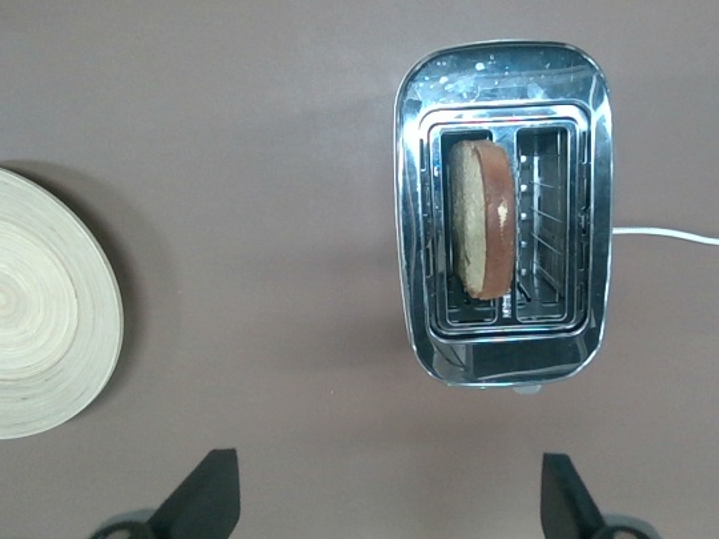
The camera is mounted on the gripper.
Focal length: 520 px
Project the fingertip-to-toaster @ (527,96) vector onto the approach axis: how long is it? Answer in inches. Reply in plain English. 7.9 inches.
Operator check: the toaster left or right of TCP? Reply in plain English. Confirmed: right.
In gripper-forward terms, how far away is the dark crust from the tips? Answer in inches. Reply in plain English. 6.3 inches along the approach axis.
